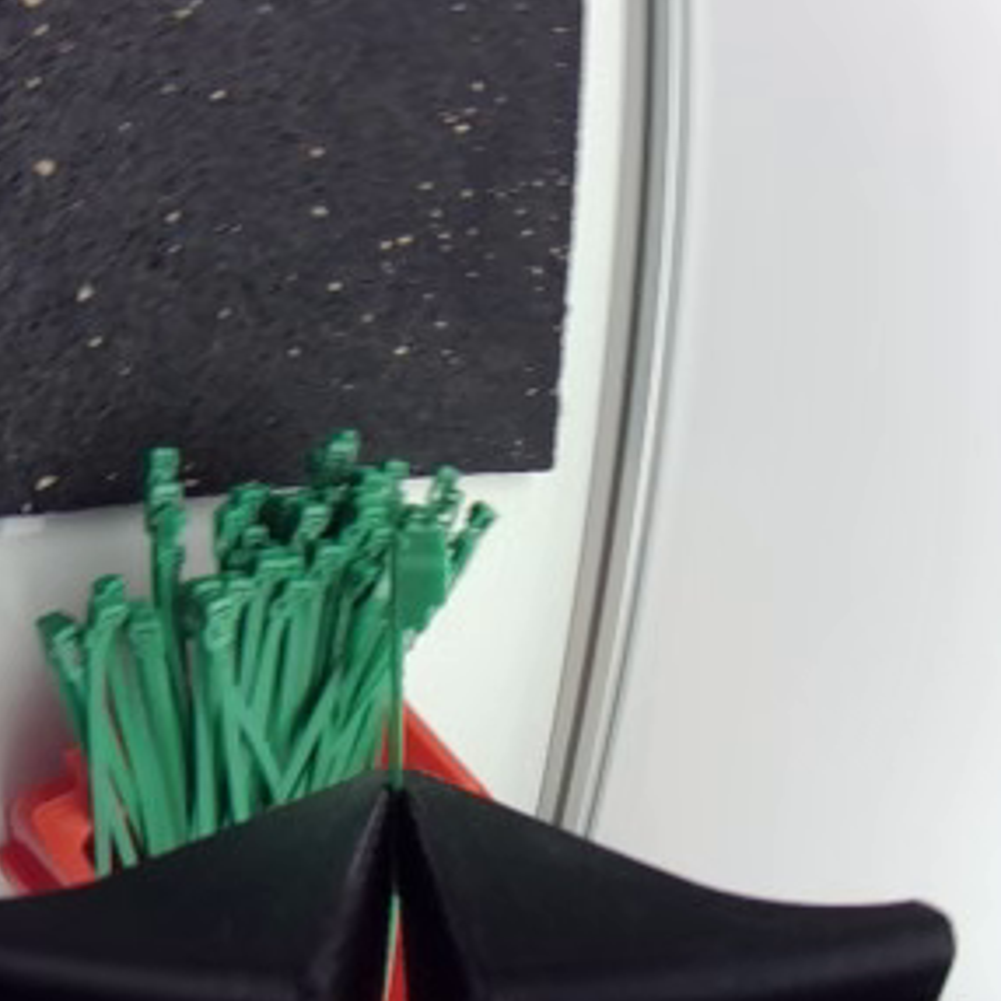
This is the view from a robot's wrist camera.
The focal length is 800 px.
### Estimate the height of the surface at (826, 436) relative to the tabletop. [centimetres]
Roughly 14.8 centimetres.

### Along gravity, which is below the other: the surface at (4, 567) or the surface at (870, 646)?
The surface at (4, 567).

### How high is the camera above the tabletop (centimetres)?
Roughly 24.5 centimetres.

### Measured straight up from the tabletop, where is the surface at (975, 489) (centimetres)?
Roughly 25.6 centimetres.

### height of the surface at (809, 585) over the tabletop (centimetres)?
Roughly 15.4 centimetres.

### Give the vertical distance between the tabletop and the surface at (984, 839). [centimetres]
Roughly 33.2 centimetres.

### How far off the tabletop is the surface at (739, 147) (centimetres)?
Roughly 6.7 centimetres.

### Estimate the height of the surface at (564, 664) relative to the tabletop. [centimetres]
Roughly 0.0 centimetres.

